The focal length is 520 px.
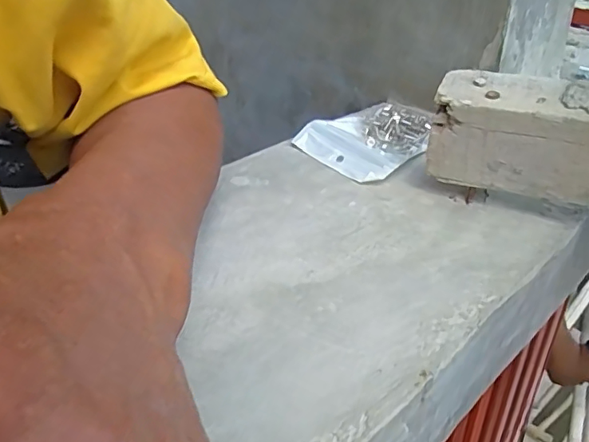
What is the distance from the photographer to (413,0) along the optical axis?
1.287 ft

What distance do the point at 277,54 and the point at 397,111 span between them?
19.5 cm

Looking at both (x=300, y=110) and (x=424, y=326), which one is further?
(x=300, y=110)

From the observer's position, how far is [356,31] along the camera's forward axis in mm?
450

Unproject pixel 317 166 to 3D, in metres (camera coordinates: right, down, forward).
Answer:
(0.016, -0.038, 0.357)

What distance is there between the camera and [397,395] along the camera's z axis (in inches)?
7.89

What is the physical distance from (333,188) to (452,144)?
0.08 meters

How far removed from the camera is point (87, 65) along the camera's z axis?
0.22m

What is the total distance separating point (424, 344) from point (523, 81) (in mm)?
159

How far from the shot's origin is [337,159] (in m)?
0.36

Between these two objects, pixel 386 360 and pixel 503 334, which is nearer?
pixel 386 360

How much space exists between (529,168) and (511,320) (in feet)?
0.27

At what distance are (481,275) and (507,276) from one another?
13 millimetres

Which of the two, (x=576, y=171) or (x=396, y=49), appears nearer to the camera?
(x=576, y=171)

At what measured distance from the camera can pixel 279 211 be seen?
1.017ft

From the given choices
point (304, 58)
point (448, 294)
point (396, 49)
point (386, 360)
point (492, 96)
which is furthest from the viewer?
point (304, 58)

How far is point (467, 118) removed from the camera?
274 millimetres

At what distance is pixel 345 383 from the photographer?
0.21m

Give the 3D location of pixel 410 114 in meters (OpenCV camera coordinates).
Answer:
(0.089, -0.081, 0.386)

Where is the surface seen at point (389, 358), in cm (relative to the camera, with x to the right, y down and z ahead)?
(3.9, 5.6, 21.6)

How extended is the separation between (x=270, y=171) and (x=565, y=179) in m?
0.18

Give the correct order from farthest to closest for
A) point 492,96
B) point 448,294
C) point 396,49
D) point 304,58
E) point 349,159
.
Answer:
point 304,58 → point 396,49 → point 349,159 → point 492,96 → point 448,294

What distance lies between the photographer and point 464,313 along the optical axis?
9.24 inches
